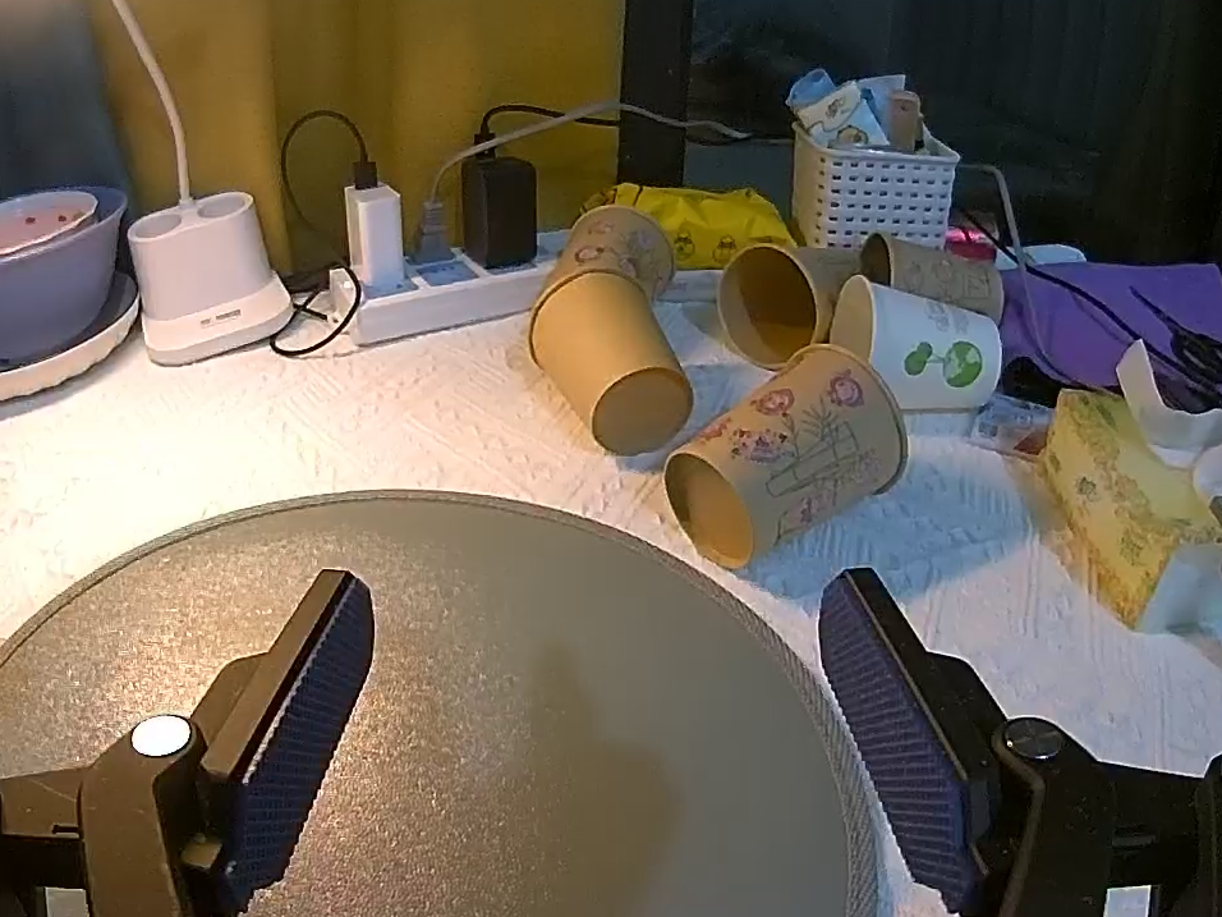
Input: Suppose the cartoon-printed cup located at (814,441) and the desk lamp traded spots. Would the cartoon-printed cup then be nearer the camera than the desk lamp?
Output: No.
Input: Someone meant to say 'the left one' of the desk lamp and the cartoon-printed cup, as the camera sees them, but said 'the right one' by mistake. Which did they intend, the cartoon-printed cup or the desk lamp?
Output: The desk lamp.
Input: Suppose a robot must pull the cartoon-printed cup, not push it, so it ends up further off-centre in the image. Which side of the cartoon-printed cup should the gripper hold, right or left?
Output: Right.
Input: If the desk lamp were knocked straight sideways toward the farther of the photo's left and right edges, which edge would it head for, left or right?
Output: Right.
Input: If the camera's far clipping plane were pulled steadily inward, which of the desk lamp or the cartoon-printed cup would get clipped first?
Output: The desk lamp.
Input: Reading the image line by line, starting at the top like a page of text, which of the cartoon-printed cup or the desk lamp comes later?
Output: The cartoon-printed cup.
